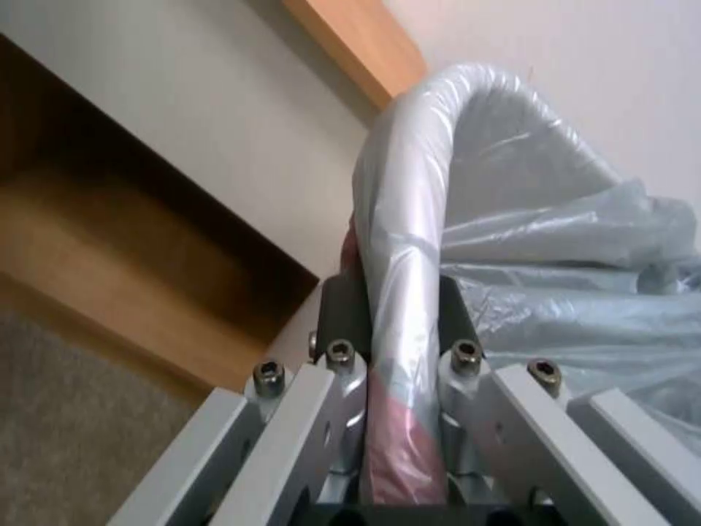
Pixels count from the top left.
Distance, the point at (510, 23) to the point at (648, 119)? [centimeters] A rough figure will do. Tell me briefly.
30 cm

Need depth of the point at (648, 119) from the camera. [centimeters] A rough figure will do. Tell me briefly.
63 cm or so.

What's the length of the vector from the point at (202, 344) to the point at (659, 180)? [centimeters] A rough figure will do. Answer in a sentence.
I get 86 cm.

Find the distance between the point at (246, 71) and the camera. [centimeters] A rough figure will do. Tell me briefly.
27 cm or so.

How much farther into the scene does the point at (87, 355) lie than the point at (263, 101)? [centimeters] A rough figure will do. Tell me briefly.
Roughly 17 cm.

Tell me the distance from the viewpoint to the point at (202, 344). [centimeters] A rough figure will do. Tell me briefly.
Somewhere near 50 cm.

